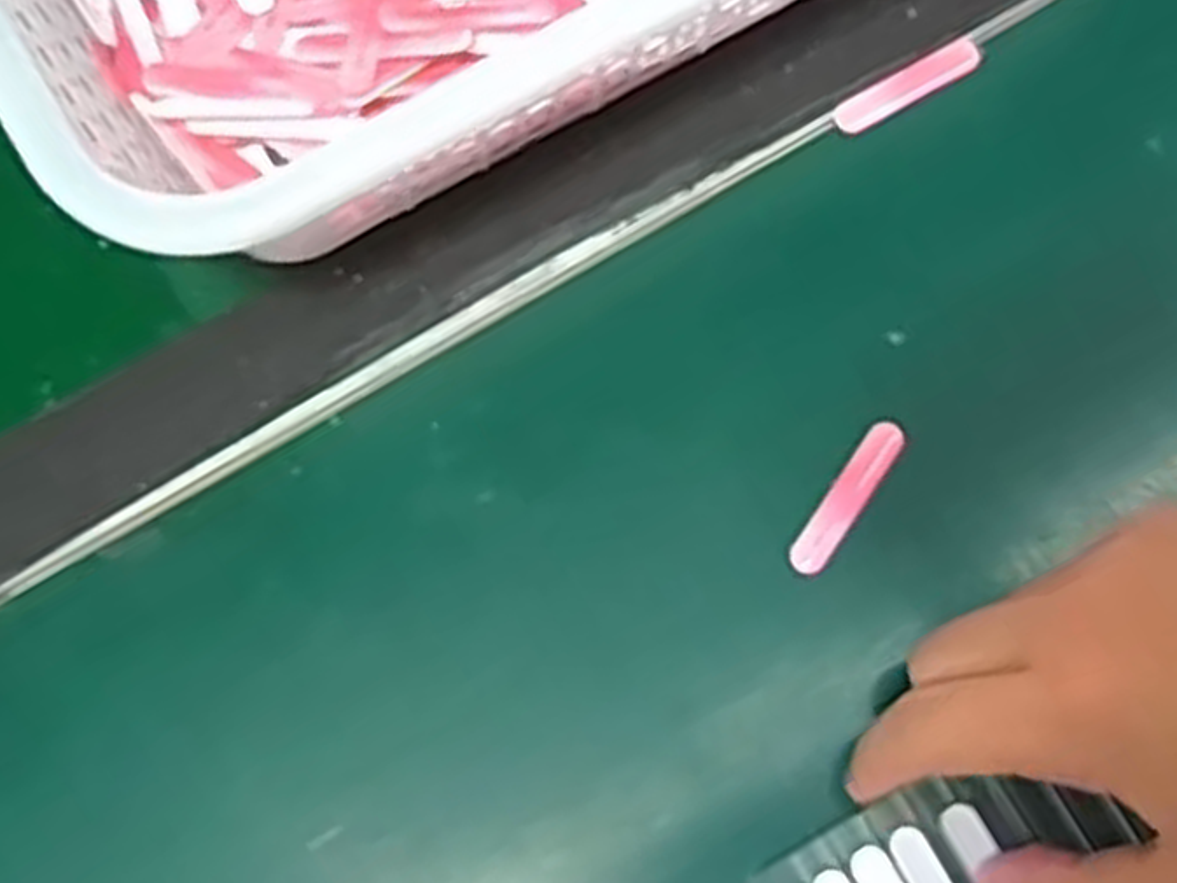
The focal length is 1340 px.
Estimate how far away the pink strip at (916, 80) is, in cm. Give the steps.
Edges: (834, 126), (979, 46)
Real size: about 5.1 cm
Size in pixels = sqrt((979 - 834)^2 + (126 - 46)^2) = 166 px
Distance from the camera = focal length * real size / size in pixels = 1340 * 5.1 / 166 = 41.2 cm
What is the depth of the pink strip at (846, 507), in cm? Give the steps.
Edges: (896, 422), (796, 572)
Real size: about 5.2 cm
Size in pixels = sqrt((896 - 796)^2 + (572 - 422)^2) = 180 px
Distance from the camera = focal length * real size / size in pixels = 1340 * 5.2 / 180 = 38.7 cm
